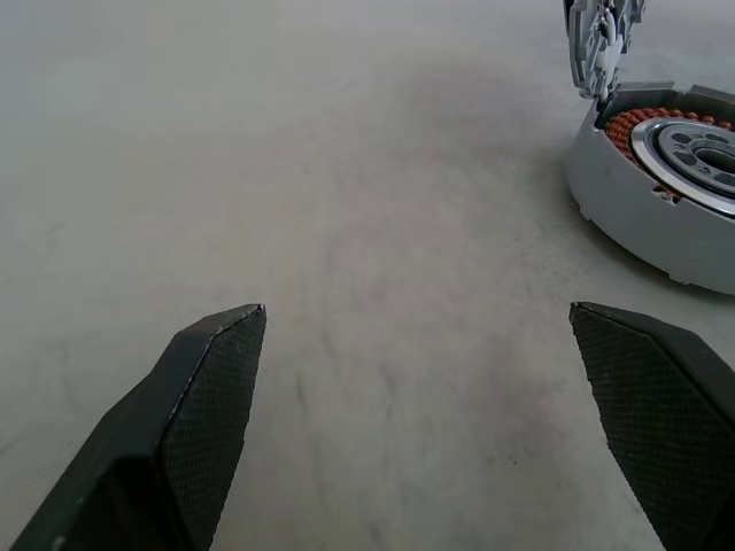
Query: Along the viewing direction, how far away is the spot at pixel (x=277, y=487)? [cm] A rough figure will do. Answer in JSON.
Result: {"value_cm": 8}
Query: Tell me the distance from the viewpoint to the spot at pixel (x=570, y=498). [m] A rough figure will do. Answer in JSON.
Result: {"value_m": 0.09}
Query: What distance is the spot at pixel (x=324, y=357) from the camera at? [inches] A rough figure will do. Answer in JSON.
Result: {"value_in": 4}
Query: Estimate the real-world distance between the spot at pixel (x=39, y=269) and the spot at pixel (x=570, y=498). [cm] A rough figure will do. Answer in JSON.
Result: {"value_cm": 14}
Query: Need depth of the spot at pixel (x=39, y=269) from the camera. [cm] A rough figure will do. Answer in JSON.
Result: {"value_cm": 12}
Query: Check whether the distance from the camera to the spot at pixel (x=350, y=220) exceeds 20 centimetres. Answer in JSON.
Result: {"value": false}
